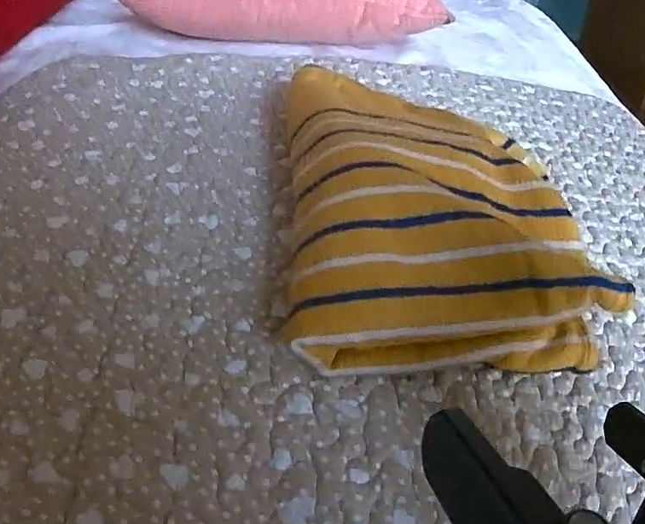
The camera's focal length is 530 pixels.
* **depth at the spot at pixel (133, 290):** 30.9 centimeters
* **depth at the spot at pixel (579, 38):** 297.5 centimeters
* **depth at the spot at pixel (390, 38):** 66.3 centimeters
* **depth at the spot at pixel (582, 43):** 295.0 centimeters
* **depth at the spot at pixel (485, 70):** 69.4 centimeters
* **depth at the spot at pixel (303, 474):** 23.8 centimeters
